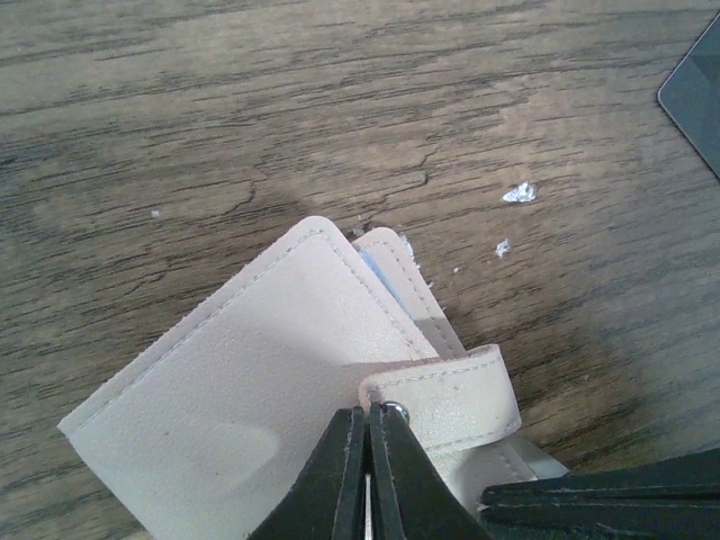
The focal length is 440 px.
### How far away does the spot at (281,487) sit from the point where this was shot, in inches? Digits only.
3.7

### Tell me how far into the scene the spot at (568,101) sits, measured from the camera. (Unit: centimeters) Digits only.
12.7

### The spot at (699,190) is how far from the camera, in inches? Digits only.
5.5

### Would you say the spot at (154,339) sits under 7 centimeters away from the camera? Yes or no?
No

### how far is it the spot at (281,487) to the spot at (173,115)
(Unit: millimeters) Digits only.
87

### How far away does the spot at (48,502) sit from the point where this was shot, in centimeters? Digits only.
9.6

